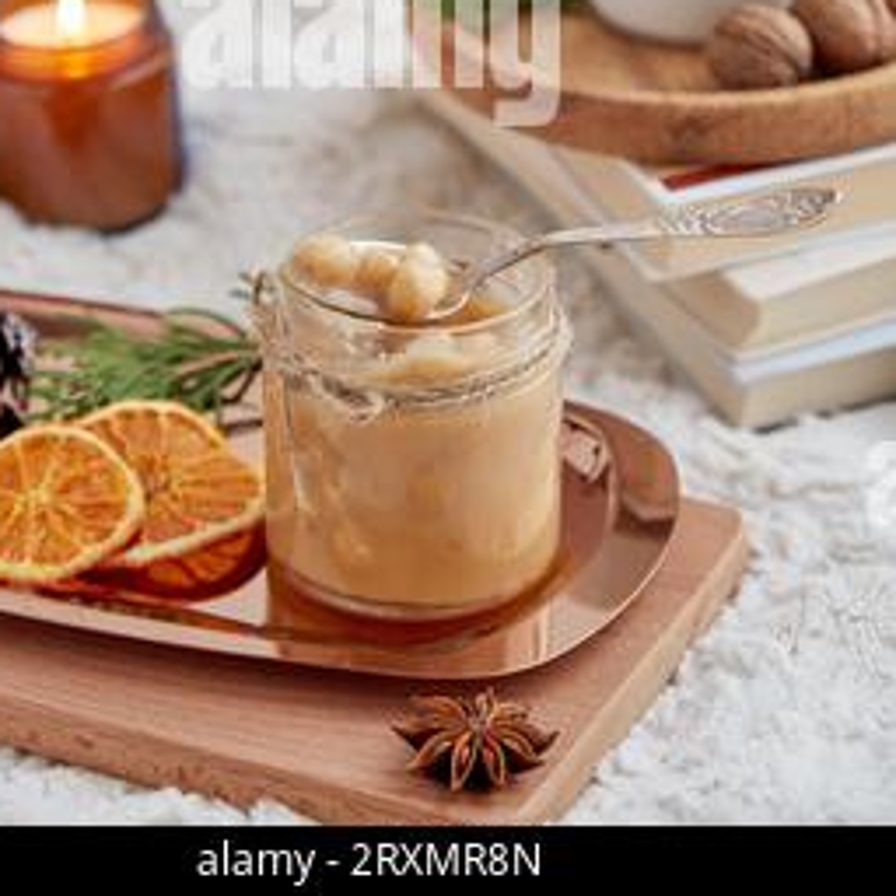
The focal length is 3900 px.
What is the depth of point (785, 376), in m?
1.04
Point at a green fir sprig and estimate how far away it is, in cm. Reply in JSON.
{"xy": [148, 369], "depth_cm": 103.1}
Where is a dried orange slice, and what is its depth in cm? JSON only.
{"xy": [43, 509], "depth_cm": 97.1}
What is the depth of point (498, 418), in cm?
93.4
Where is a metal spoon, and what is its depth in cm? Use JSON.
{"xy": [663, 225], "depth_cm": 97.3}
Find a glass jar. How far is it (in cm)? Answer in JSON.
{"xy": [414, 435], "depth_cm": 92.8}
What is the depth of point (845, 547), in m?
0.99
